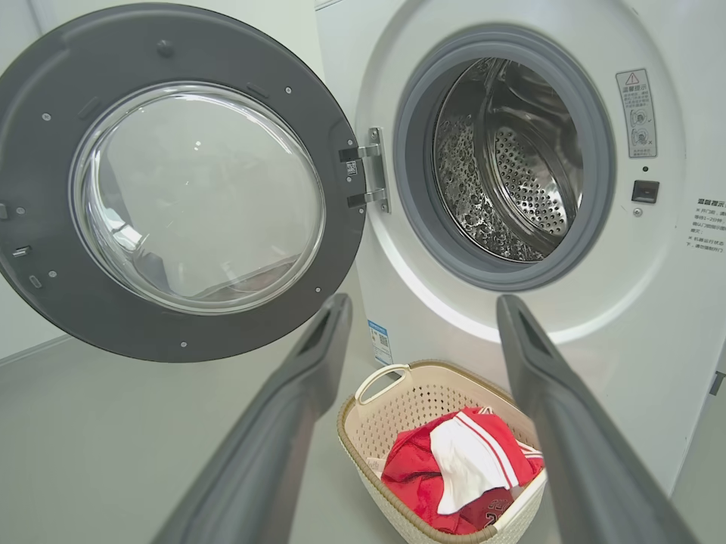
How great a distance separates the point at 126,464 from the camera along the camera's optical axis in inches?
27.40

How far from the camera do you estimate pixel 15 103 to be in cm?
38.7

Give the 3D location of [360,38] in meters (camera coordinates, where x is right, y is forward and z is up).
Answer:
(-0.002, 0.504, 0.303)

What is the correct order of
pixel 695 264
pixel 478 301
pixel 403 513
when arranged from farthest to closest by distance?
pixel 478 301
pixel 403 513
pixel 695 264

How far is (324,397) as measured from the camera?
8.7 centimetres

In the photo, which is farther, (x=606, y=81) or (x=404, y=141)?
(x=404, y=141)

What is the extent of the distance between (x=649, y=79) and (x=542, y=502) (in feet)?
1.77

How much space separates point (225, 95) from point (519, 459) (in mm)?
555

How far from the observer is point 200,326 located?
516mm

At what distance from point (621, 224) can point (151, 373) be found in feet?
3.38

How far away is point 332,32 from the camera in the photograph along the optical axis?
0.55 meters

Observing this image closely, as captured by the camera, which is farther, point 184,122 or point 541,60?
point 184,122

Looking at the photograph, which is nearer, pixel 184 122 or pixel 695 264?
pixel 695 264

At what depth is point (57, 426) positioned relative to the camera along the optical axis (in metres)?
0.82

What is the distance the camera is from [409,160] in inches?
21.99

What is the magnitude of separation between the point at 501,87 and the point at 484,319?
303 millimetres

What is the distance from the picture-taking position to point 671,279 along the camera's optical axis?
31.4cm

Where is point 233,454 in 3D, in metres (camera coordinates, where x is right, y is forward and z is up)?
(-0.022, 0.064, -0.031)

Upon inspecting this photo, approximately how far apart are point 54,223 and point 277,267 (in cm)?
24.3

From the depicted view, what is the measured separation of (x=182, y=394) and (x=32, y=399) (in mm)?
391

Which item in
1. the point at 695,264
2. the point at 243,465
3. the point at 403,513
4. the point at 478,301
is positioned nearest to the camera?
the point at 243,465

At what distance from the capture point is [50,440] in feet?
2.57

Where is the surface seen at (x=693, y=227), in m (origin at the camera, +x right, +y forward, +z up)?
(0.288, 0.290, 0.041)
